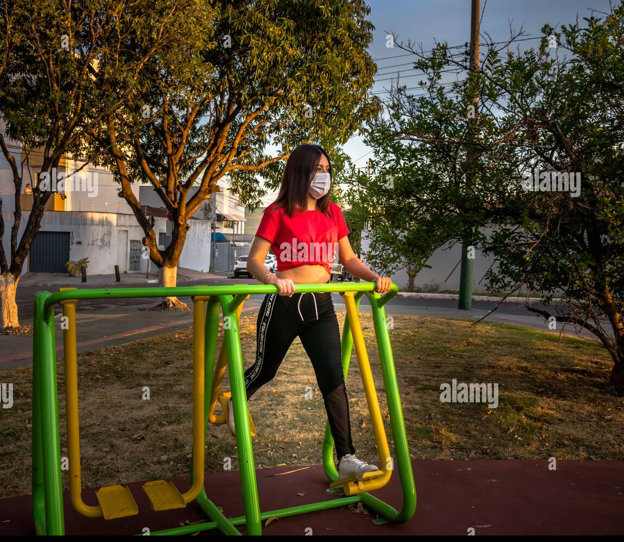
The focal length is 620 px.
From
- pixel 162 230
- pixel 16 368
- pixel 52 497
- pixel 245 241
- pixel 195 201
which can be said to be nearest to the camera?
pixel 52 497

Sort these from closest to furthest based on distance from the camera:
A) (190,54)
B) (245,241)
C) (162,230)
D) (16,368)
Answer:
(16,368), (190,54), (162,230), (245,241)

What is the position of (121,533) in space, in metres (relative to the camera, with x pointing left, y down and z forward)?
(0.94, 1.30, 3.06)

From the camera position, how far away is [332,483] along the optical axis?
10.8 feet

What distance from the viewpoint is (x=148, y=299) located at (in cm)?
1914

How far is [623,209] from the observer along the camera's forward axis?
4.93 meters

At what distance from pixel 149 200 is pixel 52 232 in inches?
422

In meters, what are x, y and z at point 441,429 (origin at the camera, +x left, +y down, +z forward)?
(-1.05, 1.29, 5.04)

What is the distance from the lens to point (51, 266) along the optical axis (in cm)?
2833

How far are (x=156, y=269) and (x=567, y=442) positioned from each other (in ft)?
98.3

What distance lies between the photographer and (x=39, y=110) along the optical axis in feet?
34.7

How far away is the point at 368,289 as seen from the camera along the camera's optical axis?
10.0 feet

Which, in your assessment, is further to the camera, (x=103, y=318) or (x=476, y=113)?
(x=103, y=318)

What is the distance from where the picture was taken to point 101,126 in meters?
12.2

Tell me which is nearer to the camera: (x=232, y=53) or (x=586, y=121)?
(x=586, y=121)

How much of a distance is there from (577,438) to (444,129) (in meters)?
3.07

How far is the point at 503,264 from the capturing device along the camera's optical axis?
236 inches

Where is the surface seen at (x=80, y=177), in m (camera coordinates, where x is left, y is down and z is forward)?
(11.95, -4.82, 32.23)

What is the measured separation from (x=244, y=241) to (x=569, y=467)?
46924 mm

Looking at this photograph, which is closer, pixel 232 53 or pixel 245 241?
pixel 232 53

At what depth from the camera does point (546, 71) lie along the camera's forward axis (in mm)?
5660

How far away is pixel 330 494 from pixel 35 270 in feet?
91.3

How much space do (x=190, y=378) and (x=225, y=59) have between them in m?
8.00
